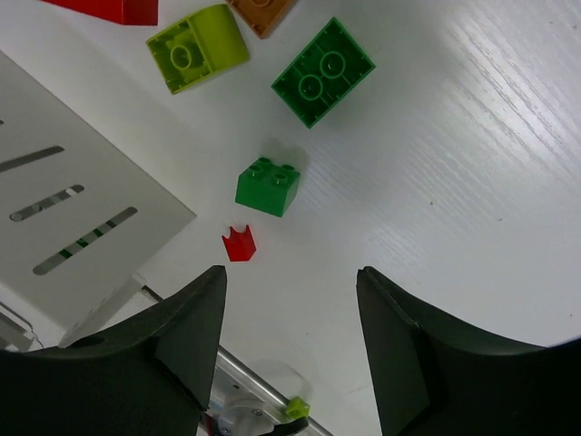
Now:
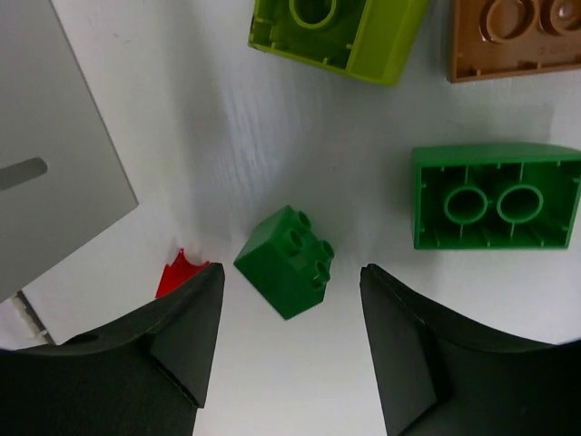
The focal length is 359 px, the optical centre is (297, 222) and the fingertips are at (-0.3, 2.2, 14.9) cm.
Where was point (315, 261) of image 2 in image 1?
[273, 174]
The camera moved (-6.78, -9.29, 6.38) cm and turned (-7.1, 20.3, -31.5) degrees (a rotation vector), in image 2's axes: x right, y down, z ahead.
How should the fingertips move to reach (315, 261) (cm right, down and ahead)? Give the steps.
Match in image 1: (273, 174)
Lens distortion: small
With the camera's turn undone = (273, 174) rotated by (7.1, -20.3, 31.5) degrees = (187, 81)
Shift in y = 81 − 261 = -180 px
Pixels from centre = 81 − 222 = -141 px
Depth = (focal length × move down − pixels from centre × move ahead) ÷ shift = (359 × (-9.29) − (-141) × 6.38) ÷ (-180) = (-3335.11 − (-899.58)) ÷ (-180) = -2435.53 ÷ (-180) = 13.5 cm
Right of the camera = (x − centre x) × depth ÷ focal length = (315 − 297) × 13.5 ÷ 359 = 0.7 cm
Down from the camera = (y − centre y) × depth ÷ focal length = (261 − 222) × 13.5 ÷ 359 = 1.5 cm
Offset = (right, down, depth) − fingertips = (0.7, 1.5, 13.5) − (-0.3, 2.2, 14.9) = (1.0, -0.7, -1.4) cm
Would closing now pinch that exact spot? maybe
